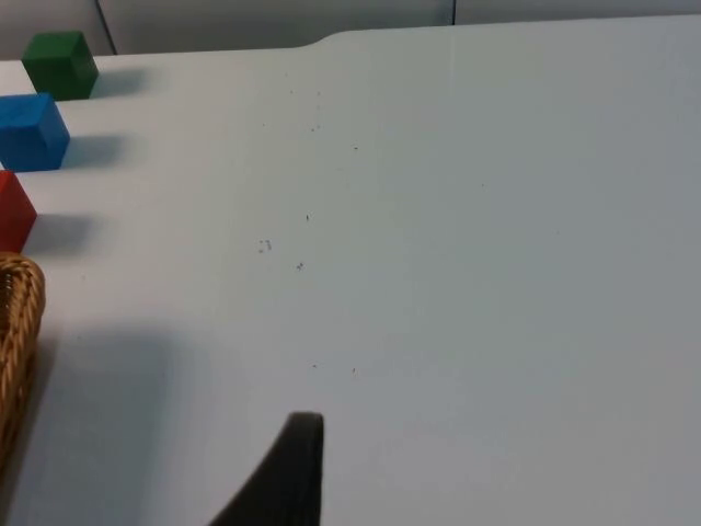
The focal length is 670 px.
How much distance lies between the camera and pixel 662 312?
1.544 ft

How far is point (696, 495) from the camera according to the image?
38.5 centimetres

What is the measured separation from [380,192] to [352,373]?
185mm

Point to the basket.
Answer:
(16, 329)

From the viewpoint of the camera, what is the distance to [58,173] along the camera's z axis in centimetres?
61.7

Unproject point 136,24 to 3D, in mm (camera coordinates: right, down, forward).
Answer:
(-250, -303, 791)

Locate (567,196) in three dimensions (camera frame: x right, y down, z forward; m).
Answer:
(0.180, -0.071, 0.554)

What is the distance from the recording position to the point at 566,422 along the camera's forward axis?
0.420 metres

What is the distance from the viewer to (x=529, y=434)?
16.37 inches

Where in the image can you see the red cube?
(11,210)

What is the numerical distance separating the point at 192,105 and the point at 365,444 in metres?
0.416

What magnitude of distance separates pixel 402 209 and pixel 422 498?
0.816ft

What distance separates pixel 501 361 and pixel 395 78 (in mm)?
355

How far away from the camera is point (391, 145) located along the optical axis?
0.615 m

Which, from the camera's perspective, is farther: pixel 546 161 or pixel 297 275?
pixel 546 161

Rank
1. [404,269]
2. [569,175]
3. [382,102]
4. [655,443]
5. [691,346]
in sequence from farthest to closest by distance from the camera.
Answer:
1. [382,102]
2. [569,175]
3. [404,269]
4. [691,346]
5. [655,443]

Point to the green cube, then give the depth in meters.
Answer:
(58, 64), 0.662 meters

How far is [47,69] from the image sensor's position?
0.666 metres

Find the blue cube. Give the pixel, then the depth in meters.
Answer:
(31, 132), 0.588 meters

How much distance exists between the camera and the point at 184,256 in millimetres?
537

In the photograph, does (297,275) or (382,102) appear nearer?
(297,275)
